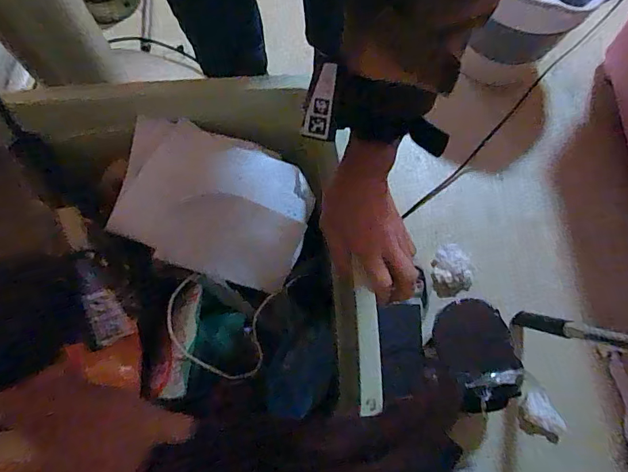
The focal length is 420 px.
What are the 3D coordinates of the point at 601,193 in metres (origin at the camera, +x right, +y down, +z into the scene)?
(0.618, -0.092, 0.900)

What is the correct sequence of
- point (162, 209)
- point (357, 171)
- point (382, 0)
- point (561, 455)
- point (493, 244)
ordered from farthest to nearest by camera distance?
point (493, 244) > point (561, 455) > point (162, 209) > point (357, 171) > point (382, 0)

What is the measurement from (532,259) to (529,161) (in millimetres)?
212

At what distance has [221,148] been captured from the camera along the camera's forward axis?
1.672 feet

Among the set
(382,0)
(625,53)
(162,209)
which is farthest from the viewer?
(625,53)

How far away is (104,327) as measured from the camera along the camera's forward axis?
290mm

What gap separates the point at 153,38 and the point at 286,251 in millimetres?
713

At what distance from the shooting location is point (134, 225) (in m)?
0.486

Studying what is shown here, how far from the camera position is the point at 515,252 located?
771 mm

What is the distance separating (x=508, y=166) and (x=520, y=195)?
72 mm

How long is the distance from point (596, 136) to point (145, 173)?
944 millimetres

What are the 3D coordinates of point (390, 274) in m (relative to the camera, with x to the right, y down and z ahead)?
(0.074, 0.037, 0.403)

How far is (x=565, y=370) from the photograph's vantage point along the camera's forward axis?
701mm

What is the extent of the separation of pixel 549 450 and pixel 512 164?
51.8cm

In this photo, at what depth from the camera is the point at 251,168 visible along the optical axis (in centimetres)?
51.1

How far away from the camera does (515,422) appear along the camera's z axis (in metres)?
0.677

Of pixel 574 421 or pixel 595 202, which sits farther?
pixel 595 202

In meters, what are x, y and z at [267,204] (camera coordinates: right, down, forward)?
(-0.056, -0.038, 0.502)

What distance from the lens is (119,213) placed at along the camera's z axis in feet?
1.628

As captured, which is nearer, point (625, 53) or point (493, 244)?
point (493, 244)

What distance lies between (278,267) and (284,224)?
0.052m

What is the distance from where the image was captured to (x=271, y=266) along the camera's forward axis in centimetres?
50.1
